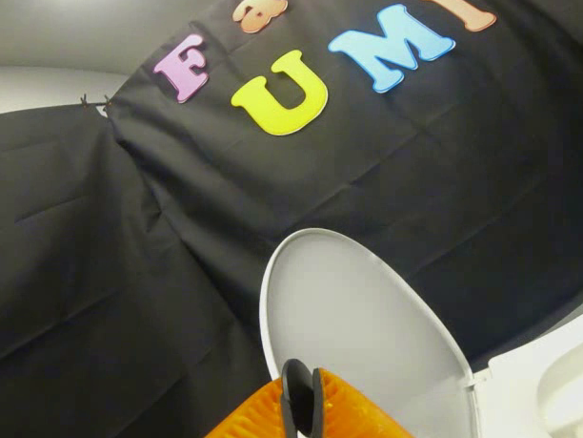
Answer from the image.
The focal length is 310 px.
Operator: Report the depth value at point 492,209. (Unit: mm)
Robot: 830 mm
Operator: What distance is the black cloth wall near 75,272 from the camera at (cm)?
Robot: 76.9 cm
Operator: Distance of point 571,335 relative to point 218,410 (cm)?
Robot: 100.5 cm
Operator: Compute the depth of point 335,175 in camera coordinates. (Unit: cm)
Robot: 94.8 cm
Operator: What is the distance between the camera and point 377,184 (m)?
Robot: 0.918 m
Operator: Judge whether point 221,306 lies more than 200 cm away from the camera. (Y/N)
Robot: N
